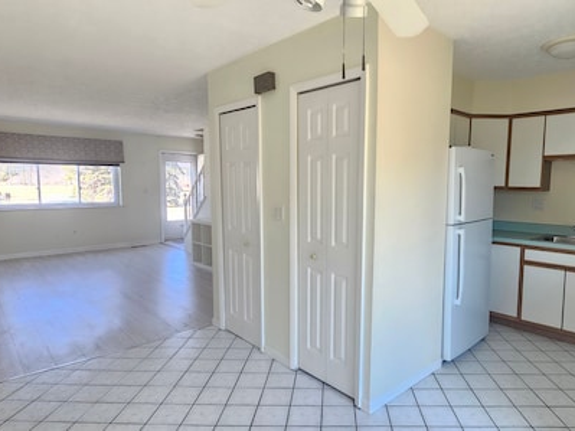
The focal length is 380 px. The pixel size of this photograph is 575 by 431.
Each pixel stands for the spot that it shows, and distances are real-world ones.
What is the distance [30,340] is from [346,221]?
2.94m

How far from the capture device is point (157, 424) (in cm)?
220

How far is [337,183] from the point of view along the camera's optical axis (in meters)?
2.29

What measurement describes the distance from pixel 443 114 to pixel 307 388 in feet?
6.73

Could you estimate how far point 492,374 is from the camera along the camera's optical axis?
8.24 feet

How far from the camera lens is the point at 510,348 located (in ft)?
9.40

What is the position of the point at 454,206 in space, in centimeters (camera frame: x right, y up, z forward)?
(119, 6, 254)

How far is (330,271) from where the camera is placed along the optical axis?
2.41 m

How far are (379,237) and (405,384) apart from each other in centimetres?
105

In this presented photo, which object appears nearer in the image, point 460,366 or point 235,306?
point 460,366

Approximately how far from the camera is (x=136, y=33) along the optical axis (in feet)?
8.43

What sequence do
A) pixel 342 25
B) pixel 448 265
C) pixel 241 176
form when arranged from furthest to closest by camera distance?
pixel 241 176 > pixel 448 265 > pixel 342 25

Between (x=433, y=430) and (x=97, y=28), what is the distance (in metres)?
3.13

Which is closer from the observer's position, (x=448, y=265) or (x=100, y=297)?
(x=448, y=265)

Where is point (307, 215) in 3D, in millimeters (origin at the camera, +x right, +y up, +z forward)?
(150, 0, 2528)

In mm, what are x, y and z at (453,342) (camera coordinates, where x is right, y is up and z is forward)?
(1243, -945, 2672)

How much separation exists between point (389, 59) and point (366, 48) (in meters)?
0.14

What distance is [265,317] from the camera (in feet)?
9.80

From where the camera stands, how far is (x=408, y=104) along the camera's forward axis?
2195 mm

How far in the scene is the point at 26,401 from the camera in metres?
2.51

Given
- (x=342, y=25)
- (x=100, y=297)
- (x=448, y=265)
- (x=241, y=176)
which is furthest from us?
(x=100, y=297)

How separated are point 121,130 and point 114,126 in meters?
0.58
